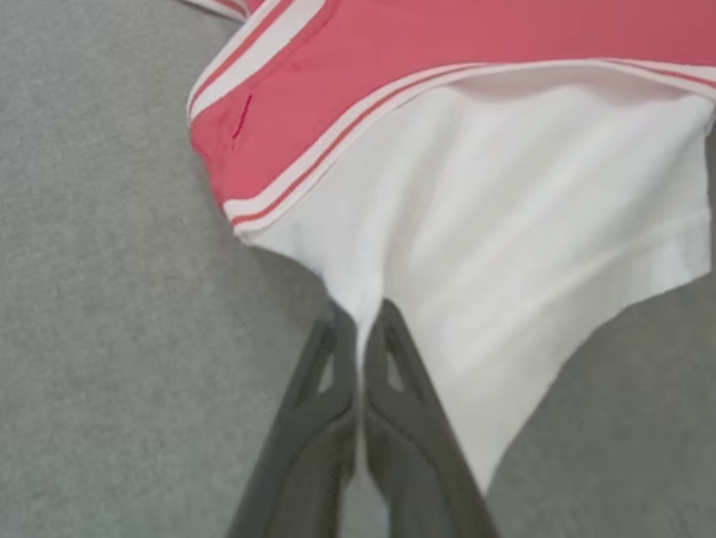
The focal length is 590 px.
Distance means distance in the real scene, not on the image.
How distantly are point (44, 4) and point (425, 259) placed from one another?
249 mm

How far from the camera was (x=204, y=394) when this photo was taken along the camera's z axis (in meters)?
0.181

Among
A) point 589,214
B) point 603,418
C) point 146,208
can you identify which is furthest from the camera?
point 146,208

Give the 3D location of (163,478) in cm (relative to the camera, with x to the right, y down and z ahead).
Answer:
(-5.6, 6.1, 16.9)

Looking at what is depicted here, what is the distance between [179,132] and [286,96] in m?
0.056

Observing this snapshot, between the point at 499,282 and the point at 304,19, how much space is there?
0.149 meters

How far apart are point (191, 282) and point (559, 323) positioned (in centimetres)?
12.3

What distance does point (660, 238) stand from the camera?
0.148 meters

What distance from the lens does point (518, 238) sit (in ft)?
0.443

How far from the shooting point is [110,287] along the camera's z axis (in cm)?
19.5

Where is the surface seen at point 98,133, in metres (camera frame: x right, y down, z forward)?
(-0.101, -0.053, 0.226)

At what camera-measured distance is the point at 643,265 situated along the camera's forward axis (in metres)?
0.143

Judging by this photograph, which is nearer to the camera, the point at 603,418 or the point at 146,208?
the point at 603,418

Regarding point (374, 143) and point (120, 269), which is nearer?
point (374, 143)

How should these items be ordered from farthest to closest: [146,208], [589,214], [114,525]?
[146,208]
[114,525]
[589,214]

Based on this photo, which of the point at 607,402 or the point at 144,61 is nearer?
the point at 607,402

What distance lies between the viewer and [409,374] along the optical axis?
85 millimetres

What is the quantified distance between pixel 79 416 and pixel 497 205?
13.6 cm

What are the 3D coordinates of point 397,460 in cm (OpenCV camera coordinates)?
(0.5, 2.4, 7.4)

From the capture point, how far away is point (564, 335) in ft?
0.418

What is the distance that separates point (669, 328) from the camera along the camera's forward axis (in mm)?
201

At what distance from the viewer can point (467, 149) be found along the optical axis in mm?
151

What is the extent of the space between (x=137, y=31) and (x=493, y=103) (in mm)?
176
